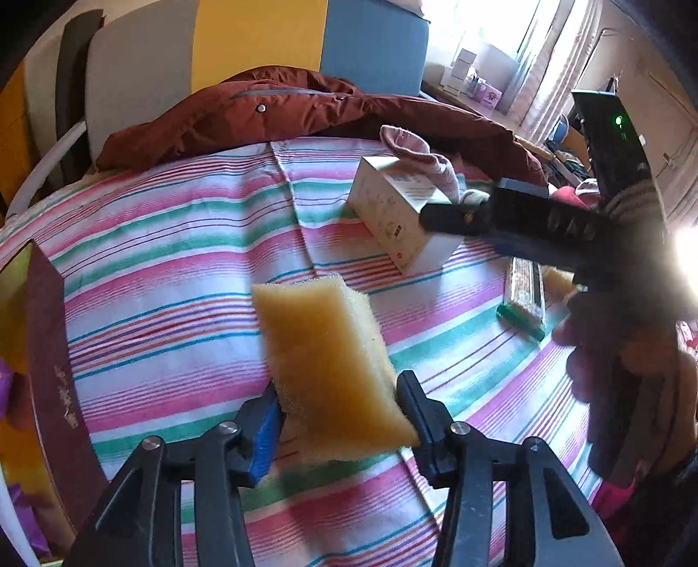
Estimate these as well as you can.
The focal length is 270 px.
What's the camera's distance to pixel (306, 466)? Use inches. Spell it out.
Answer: Five inches.
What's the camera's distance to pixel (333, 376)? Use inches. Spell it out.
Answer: Three inches.
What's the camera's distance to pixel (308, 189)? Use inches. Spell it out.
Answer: Nine inches.
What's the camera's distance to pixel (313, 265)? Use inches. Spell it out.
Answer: Seven inches.
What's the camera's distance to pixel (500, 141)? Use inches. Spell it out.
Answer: Twelve inches.
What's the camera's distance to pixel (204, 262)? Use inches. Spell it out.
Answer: Seven inches.
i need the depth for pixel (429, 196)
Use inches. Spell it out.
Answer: Eight inches.
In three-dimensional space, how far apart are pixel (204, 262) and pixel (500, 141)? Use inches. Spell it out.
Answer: Seventeen inches.
